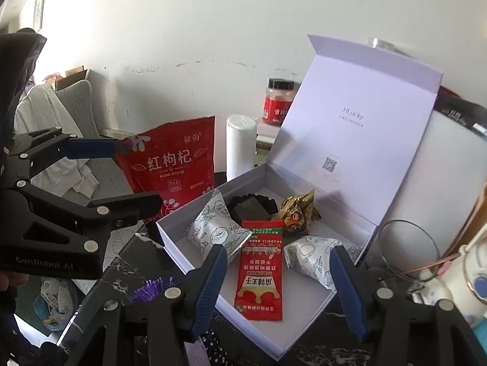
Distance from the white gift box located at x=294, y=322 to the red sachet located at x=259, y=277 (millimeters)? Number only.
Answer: 73
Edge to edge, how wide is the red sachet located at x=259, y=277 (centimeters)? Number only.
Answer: 6
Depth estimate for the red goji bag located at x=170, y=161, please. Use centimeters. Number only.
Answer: 29
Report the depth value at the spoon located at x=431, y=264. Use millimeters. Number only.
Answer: 201
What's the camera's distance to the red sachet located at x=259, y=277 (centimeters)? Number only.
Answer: 26
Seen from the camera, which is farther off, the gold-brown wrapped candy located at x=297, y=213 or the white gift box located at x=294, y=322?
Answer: gold-brown wrapped candy
